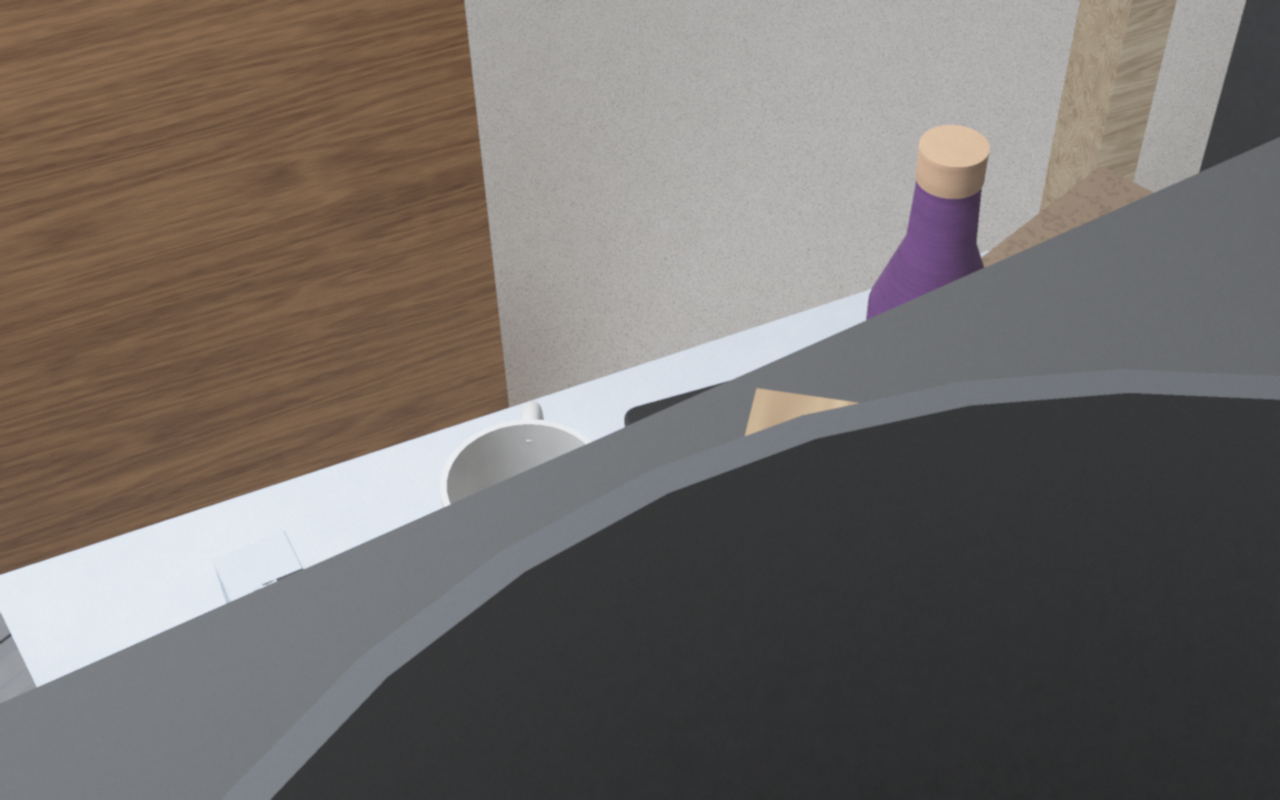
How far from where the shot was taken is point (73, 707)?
0.240 meters

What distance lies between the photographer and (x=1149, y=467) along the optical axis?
6.06 inches

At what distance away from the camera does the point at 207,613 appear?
0.826ft

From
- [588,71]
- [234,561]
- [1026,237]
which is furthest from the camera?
[588,71]

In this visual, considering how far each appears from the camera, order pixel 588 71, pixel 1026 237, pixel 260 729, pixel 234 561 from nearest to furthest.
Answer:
pixel 260 729
pixel 234 561
pixel 1026 237
pixel 588 71

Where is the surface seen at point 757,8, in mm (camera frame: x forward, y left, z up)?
(2700, -190, 634)

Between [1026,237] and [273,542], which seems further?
[1026,237]

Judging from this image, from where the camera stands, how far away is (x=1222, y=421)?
14.9 cm

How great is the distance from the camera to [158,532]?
876mm

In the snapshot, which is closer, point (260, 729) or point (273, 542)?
point (260, 729)

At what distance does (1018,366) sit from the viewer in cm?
28.5

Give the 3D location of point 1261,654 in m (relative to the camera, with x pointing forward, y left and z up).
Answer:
(0.170, -0.063, -0.026)

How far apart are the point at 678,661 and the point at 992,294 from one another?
6.27 inches

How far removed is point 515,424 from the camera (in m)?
0.813

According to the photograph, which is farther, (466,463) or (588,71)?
(588,71)

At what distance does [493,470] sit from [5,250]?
70.9 centimetres

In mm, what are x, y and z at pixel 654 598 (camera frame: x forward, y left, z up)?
(149, -1, -18)

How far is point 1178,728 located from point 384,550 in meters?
0.126

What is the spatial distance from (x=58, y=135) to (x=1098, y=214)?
0.824m

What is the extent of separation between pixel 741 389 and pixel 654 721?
0.127 metres

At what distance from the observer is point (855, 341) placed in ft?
0.953

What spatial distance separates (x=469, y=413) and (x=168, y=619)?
0.884 meters

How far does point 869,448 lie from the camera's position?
0.147 meters
